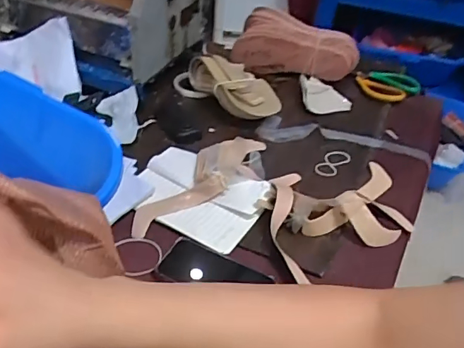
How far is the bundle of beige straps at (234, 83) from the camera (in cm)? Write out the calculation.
Edge pixels: (191, 59), (274, 115)
Real span ≈ 19.3 cm
Apparent span = √((274 - 191)² + (115 - 59)²) = 100 px
Focal length ≈ 480 px
Distance = focal length × real span / apparent span = 480 × 19.3 / 100 = 92.6 cm
